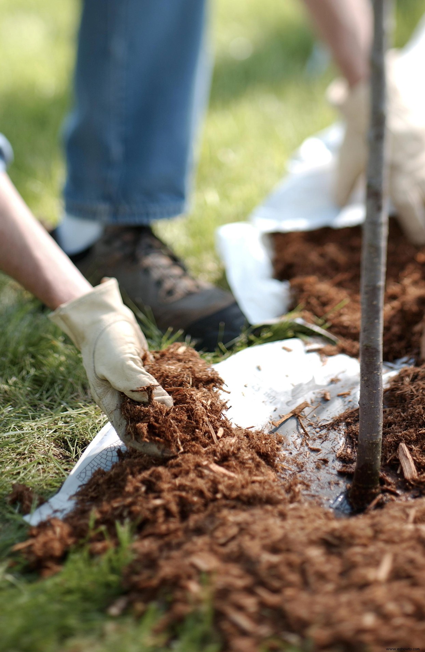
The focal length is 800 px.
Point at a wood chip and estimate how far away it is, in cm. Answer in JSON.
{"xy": [407, 462], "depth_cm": 89.4}
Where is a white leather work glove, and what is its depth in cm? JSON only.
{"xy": [111, 354], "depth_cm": 93.3}
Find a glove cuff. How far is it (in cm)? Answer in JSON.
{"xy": [91, 311], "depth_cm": 97.3}
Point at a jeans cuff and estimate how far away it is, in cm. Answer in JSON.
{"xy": [125, 212], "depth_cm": 127.3}
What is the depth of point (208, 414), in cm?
92.2
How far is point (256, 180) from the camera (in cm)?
160.5
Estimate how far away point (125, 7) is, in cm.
118.0
